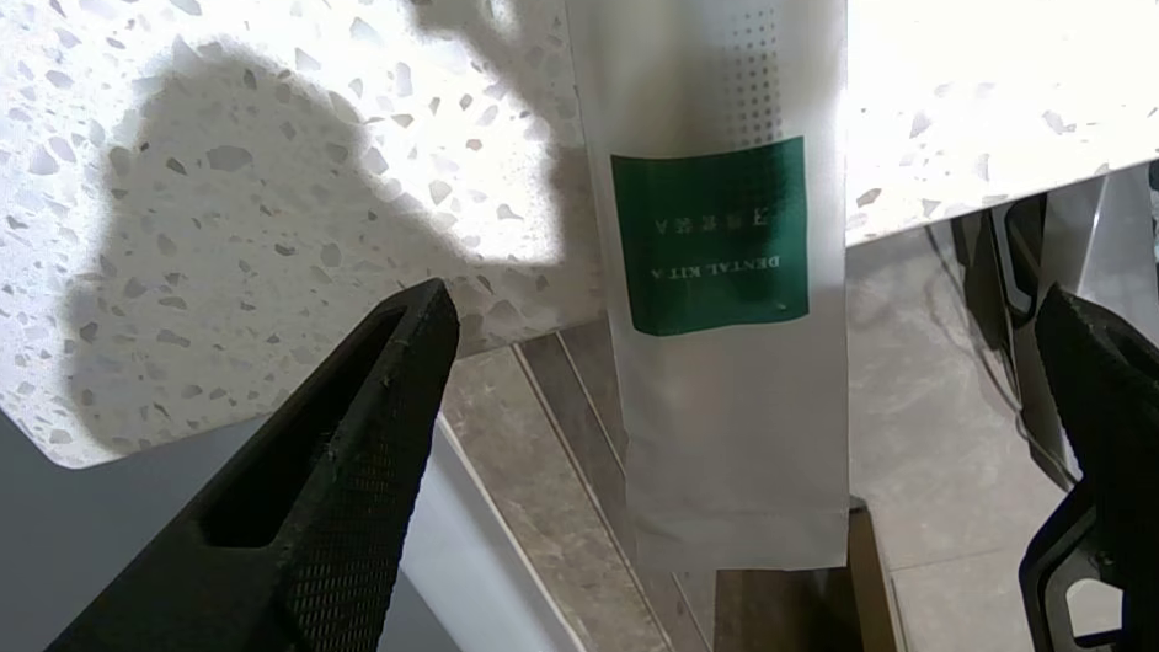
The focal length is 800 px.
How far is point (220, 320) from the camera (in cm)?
14.4
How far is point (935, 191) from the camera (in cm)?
12.5
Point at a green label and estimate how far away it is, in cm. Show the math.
Pixel: (712, 208)
Opposite edges: (623, 248), (806, 229)
Apparent size = √((806 - 623)² + (248 - 229)²) = 184 px
True size ≈ 2.7 cm
Depth = focal length · true size / apparent size = 800 · 2.7 / 184 = 11.7 cm
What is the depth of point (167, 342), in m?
0.147
